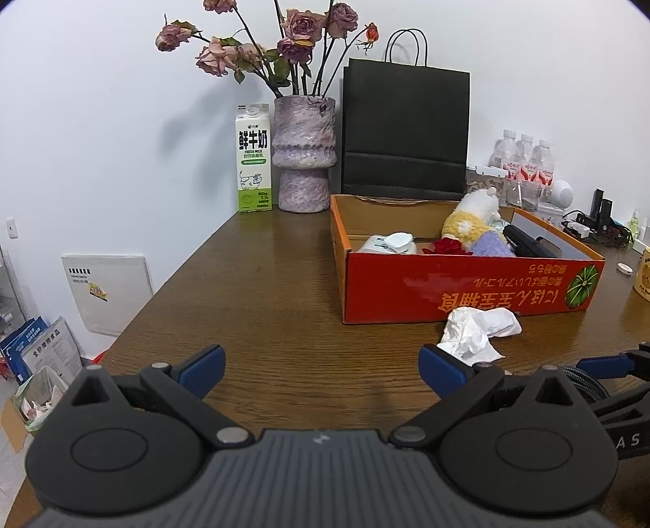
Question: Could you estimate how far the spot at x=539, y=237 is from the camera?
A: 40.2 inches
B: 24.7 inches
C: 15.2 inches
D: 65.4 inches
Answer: C: 15.2 inches

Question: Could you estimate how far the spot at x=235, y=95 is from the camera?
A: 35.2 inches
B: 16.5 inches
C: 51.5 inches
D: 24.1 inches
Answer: D: 24.1 inches

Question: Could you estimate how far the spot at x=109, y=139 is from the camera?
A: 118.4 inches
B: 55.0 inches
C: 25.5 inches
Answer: C: 25.5 inches

